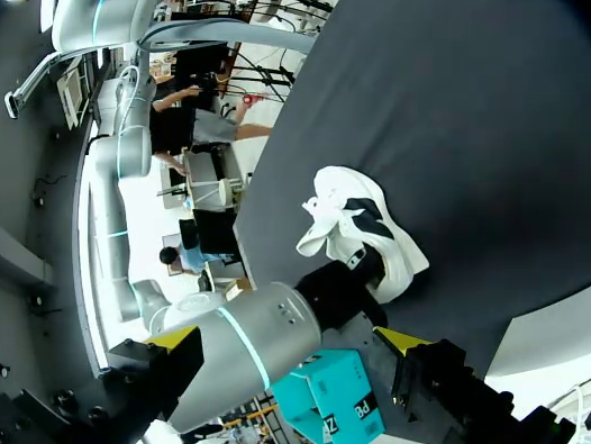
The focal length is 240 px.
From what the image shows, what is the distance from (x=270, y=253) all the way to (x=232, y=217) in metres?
1.536

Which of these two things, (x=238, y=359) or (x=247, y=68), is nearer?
(x=238, y=359)

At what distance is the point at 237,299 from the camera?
8.60 inches

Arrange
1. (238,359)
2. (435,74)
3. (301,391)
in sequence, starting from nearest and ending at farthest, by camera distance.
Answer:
(238,359) → (435,74) → (301,391)

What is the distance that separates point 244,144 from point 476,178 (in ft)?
10.115

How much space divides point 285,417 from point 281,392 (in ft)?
0.371

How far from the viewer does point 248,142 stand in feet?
9.438

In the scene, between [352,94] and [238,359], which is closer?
[238,359]

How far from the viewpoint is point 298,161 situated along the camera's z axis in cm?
62.3

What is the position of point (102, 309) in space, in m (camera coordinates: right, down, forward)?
(-2.669, 1.153, 2.310)

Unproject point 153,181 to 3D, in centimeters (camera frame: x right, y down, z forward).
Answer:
(-241.6, -74.0, 351.0)

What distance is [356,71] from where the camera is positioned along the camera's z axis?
0.388 meters

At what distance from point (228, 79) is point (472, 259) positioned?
1345 millimetres

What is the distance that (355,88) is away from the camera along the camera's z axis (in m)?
0.404

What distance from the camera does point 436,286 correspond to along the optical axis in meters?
0.330

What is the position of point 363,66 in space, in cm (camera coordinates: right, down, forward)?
(13.1, -29.9, 37.1)

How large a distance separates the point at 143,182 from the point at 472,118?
4.286 meters

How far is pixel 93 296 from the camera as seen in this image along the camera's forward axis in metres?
2.284

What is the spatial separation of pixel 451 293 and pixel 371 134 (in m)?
0.307

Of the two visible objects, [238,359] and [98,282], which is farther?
[98,282]

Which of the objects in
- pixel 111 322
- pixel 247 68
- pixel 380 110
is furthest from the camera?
pixel 111 322

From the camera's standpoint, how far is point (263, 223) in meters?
0.897

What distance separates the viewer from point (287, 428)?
2.638 m
